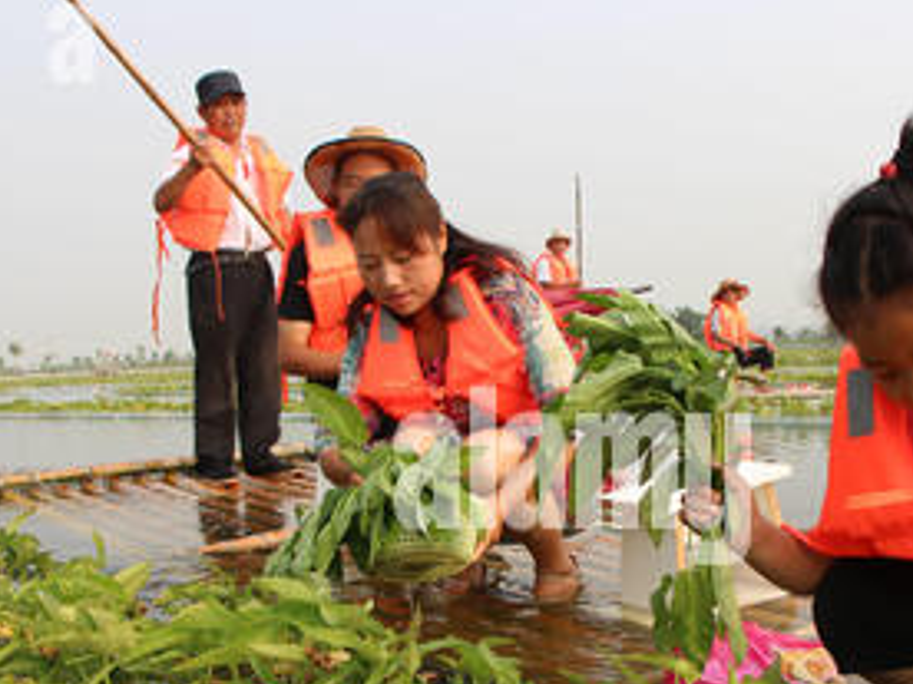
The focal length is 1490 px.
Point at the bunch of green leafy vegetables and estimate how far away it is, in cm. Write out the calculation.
Pixel: (696, 411)
Edge pixels: (626, 295), (706, 655)
Apparent size = √((706 − 626)² + (655 − 295)²) = 369 px
Real size ≈ 49.4 cm
Depth = focal length × real size / apparent size = 1490 × 49.4 / 369 = 199.5 cm
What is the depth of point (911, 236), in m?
1.777
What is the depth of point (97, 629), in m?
2.245
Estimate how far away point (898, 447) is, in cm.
208.5
